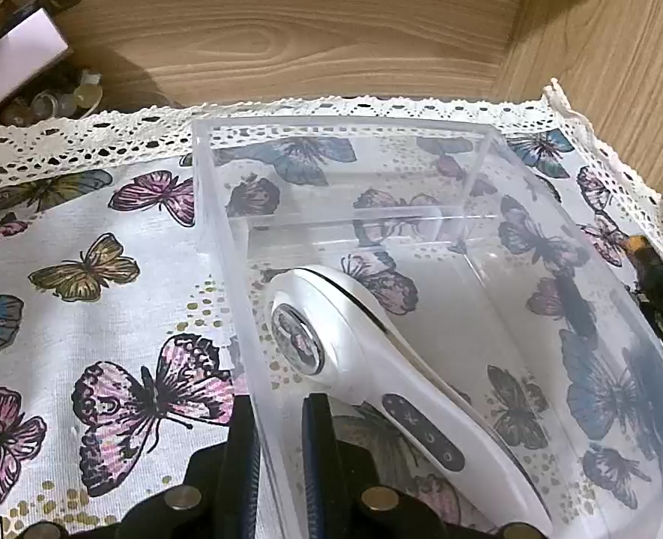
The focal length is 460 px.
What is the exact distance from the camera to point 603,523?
0.167 metres

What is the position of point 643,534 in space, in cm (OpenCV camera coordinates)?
(16.2, 12.7, 16.3)

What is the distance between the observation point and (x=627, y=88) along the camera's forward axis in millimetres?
328

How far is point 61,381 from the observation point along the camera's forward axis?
16.5 centimetres

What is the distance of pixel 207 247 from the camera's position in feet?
0.772

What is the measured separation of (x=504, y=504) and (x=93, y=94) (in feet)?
1.036

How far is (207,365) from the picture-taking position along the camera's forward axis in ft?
0.624

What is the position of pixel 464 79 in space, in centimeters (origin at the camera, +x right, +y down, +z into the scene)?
(14.8, -20.6, 45.8)

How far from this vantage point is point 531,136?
399mm

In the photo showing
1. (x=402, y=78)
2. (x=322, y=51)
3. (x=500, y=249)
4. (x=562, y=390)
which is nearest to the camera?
(x=562, y=390)

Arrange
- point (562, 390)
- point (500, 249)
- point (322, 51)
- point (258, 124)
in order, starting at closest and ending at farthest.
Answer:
point (258, 124) < point (562, 390) < point (500, 249) < point (322, 51)

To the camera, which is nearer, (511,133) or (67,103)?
(67,103)

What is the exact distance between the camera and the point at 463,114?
14.99 inches

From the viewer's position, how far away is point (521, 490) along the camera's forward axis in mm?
147

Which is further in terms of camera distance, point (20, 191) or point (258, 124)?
point (20, 191)

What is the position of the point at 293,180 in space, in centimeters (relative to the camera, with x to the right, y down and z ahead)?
(-1.9, -4.5, 22.7)

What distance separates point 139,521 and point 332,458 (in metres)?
0.041

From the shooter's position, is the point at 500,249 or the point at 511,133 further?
the point at 511,133

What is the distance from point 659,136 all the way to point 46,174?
1.509 feet

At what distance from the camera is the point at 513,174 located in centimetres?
22.7

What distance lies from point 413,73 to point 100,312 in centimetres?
37.3

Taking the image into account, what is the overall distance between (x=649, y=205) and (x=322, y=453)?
38.4 cm

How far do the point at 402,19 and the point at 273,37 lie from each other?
125 mm
